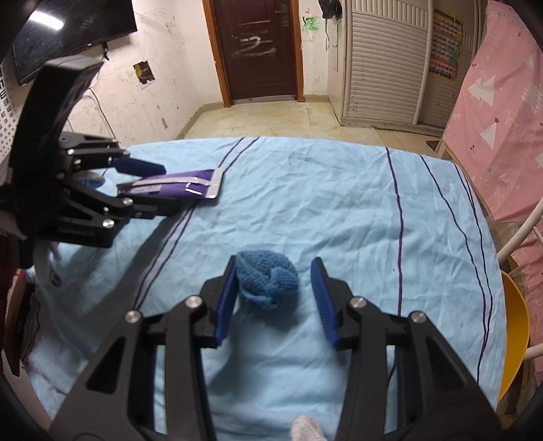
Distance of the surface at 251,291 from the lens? 10.0 cm
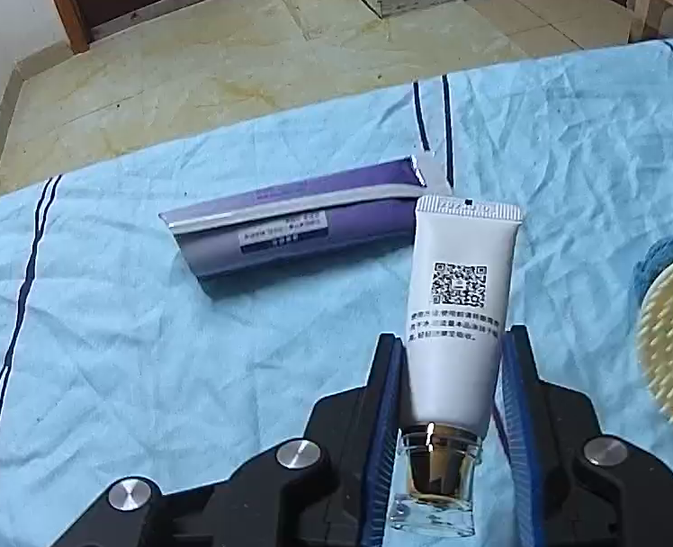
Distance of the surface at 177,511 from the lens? 8.2 cm
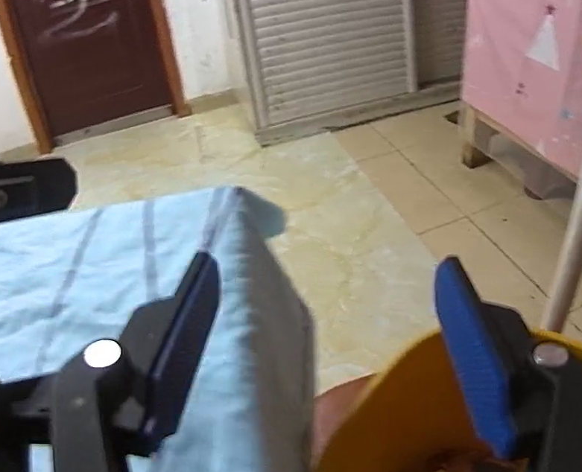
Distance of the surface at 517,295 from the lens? 114.0 cm
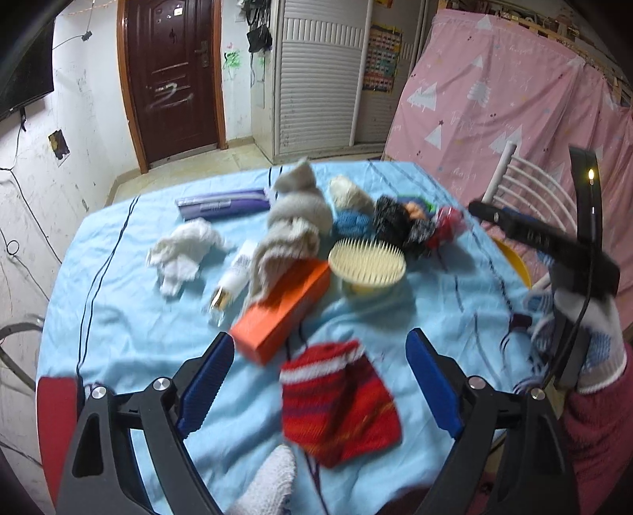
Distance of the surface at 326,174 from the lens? 32.6 cm
